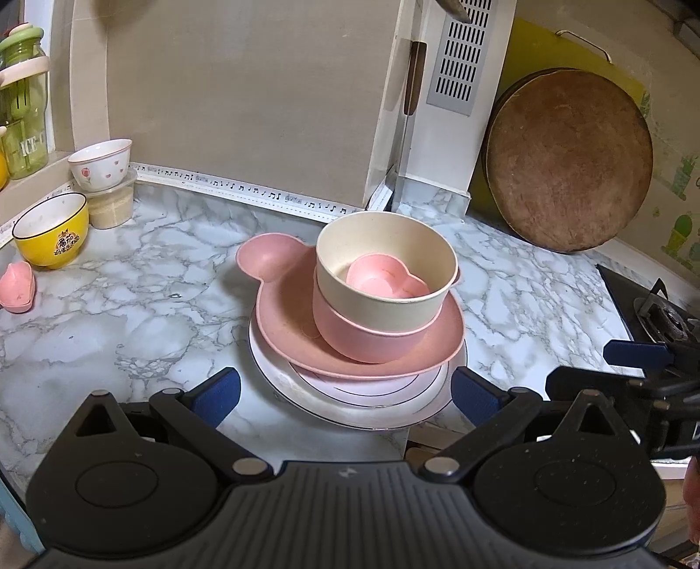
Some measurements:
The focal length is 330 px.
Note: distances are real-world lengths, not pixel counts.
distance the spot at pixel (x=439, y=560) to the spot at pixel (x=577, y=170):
0.666 m
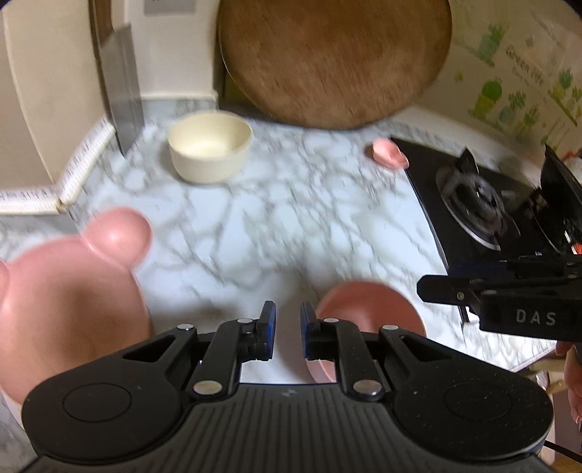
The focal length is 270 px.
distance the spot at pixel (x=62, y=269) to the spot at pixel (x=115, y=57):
0.277 m
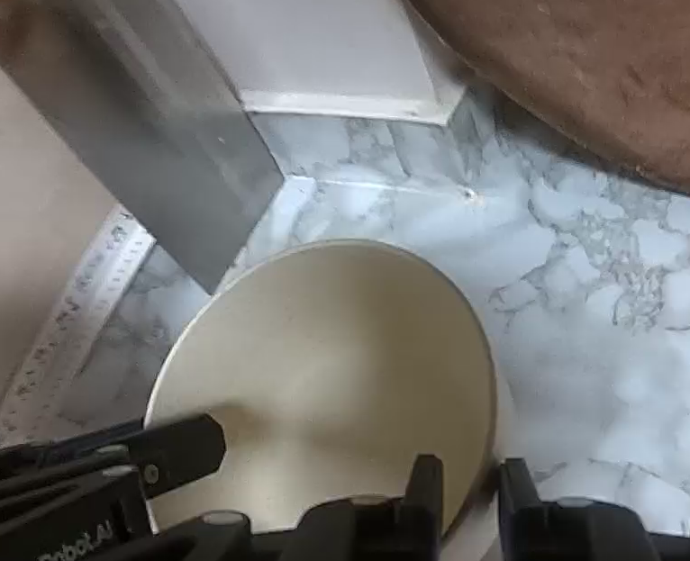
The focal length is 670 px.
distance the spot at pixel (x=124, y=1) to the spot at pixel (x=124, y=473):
0.260 m
